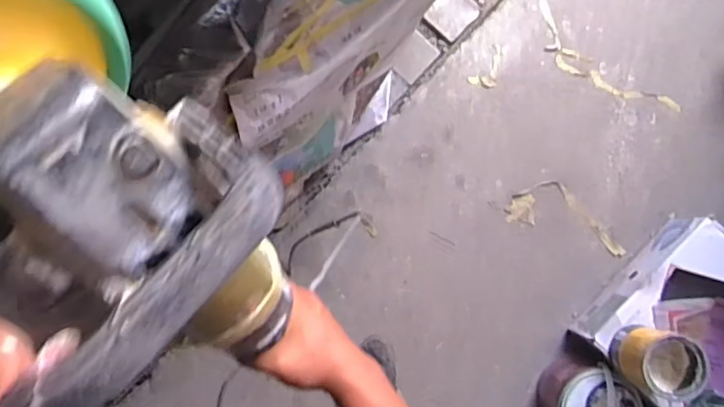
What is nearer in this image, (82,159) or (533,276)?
(82,159)

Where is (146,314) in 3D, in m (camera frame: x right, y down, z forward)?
(-0.086, 0.044, 0.227)

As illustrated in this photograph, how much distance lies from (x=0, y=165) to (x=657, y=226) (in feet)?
4.316

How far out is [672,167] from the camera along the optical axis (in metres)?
1.276

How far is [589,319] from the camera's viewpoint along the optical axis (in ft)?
3.851

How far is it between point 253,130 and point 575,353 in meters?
0.897

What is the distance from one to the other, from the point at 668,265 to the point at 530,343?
1.134 feet

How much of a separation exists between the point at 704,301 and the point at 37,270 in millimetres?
1127

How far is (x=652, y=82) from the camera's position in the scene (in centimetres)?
134.4

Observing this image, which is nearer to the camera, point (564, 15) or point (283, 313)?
point (283, 313)

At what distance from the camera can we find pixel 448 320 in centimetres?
125.8

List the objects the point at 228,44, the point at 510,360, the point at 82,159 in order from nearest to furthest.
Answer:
the point at 82,159
the point at 228,44
the point at 510,360

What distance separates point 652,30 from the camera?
1290 mm

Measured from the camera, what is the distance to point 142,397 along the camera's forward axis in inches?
51.67

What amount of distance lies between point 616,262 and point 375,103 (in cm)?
65.3

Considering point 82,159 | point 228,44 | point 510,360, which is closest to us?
point 82,159

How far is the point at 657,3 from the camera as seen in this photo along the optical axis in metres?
1.281

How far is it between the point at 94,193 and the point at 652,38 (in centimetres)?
134.8

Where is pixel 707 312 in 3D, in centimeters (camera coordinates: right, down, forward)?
(65.3, 20.5, 103.7)

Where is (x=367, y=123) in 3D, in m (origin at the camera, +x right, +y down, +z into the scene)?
(0.012, -0.181, 1.281)

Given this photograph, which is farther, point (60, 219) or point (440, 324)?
point (440, 324)

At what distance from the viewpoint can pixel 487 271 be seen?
127.7 cm

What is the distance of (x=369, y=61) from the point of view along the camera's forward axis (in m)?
0.883
